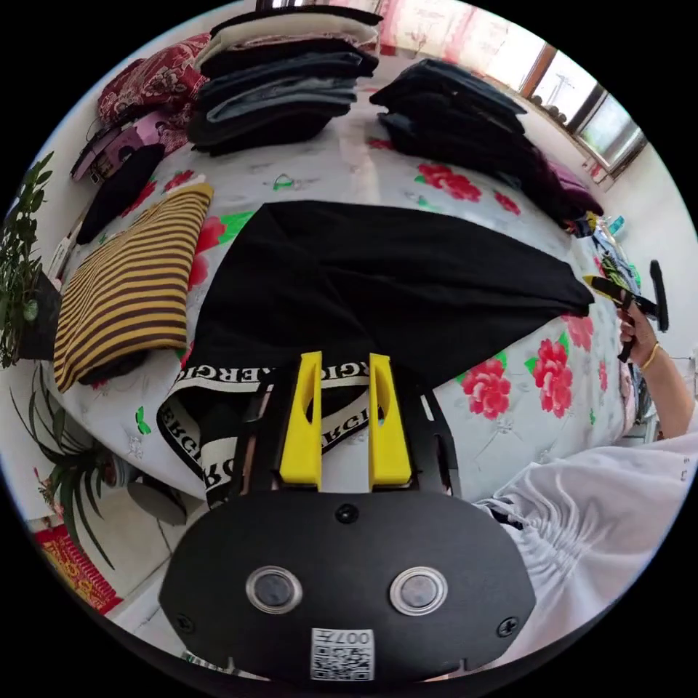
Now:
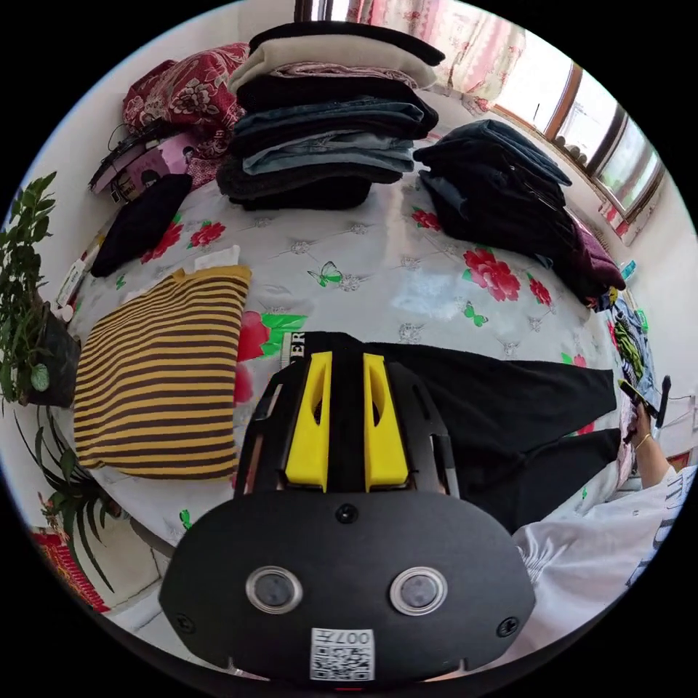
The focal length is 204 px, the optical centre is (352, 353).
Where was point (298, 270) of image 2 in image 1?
[255, 183]
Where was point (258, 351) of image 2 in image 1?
[215, 242]
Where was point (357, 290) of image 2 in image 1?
[307, 189]
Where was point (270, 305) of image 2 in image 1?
[228, 210]
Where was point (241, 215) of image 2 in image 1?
[209, 161]
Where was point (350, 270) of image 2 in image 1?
[301, 177]
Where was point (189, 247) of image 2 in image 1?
[162, 193]
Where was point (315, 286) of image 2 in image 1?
[269, 191]
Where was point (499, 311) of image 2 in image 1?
[456, 206]
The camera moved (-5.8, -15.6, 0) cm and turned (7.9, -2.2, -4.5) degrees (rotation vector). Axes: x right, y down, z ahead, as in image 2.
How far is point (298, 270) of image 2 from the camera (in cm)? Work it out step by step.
In image 1: (255, 183)
Lens distortion: too large to triangulate
Estimated depth ≈ 34.9 cm
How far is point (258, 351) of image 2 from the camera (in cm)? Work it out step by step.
In image 1: (215, 242)
Lens distortion: too large to triangulate
Estimated depth ≈ 29.3 cm
